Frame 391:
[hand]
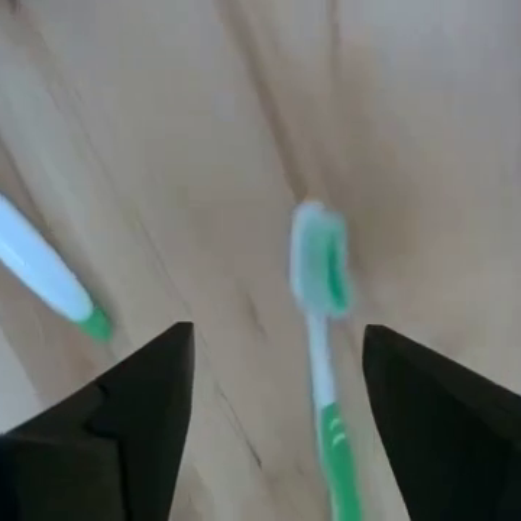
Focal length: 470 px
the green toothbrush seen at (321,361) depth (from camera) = 0.154 m
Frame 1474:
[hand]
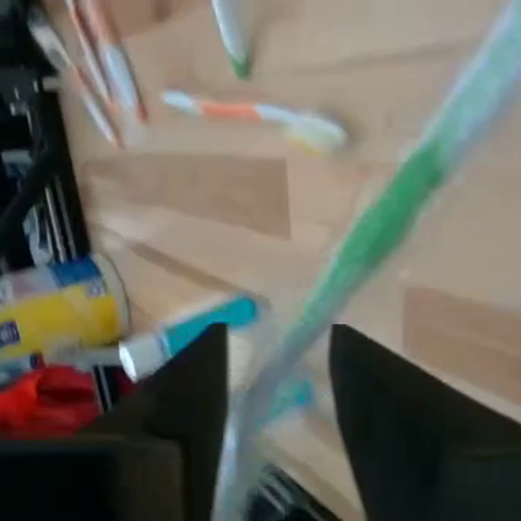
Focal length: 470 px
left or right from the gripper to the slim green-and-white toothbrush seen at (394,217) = right
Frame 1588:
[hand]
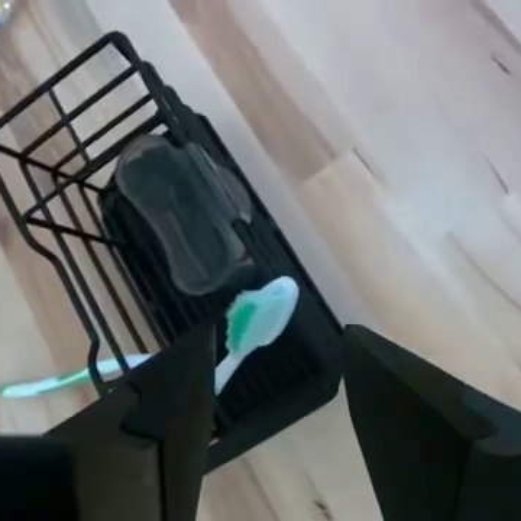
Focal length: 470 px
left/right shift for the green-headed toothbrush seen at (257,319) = 0.004 m to the left
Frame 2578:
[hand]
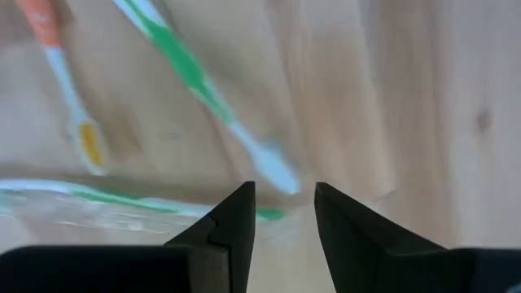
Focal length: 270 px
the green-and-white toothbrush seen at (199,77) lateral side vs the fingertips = left
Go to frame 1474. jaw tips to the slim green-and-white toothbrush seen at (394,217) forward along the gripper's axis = 0.104 m
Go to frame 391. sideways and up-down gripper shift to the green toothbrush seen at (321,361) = 0.018 m to the right; 0.029 m down
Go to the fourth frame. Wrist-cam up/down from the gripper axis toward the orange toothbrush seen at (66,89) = up
